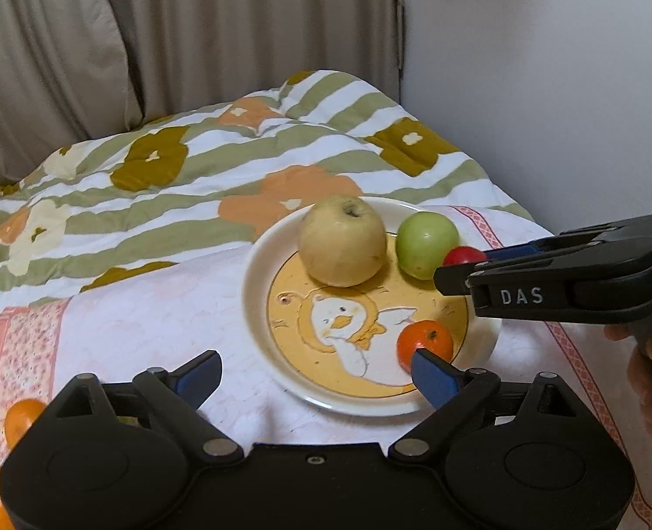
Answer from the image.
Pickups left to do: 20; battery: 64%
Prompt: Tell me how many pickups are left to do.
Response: There are 20 pickups left to do.

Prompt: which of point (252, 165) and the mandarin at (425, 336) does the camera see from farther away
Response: point (252, 165)

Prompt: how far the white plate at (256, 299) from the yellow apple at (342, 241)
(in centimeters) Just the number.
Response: 7.8

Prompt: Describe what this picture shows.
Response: A plate with a cartoon duck design holds several pieces of fruit on a light cloth, with black gripper jaws in front, another black gripper reaching in from the right, and a striped floral quilt behind.

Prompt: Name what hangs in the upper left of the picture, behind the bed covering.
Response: A curtain

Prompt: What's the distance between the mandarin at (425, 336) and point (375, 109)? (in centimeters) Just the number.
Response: 83.0

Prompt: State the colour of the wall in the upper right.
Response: The wall is grey.

